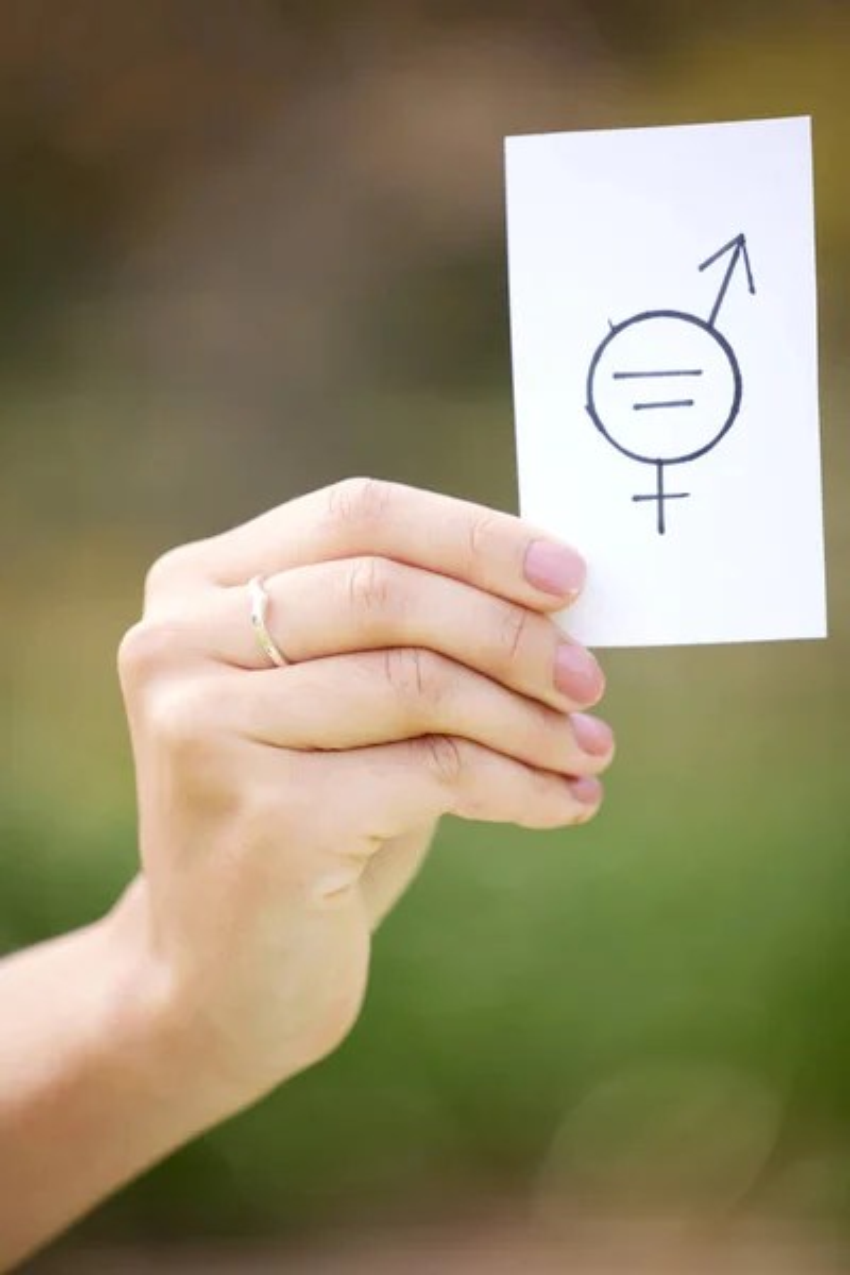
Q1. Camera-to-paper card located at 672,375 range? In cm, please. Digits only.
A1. 33.7

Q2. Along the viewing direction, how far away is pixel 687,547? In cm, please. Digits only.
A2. 33.4

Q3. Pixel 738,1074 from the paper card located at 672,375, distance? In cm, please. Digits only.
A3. 22.9

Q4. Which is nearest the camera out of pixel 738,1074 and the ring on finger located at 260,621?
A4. ring on finger located at 260,621

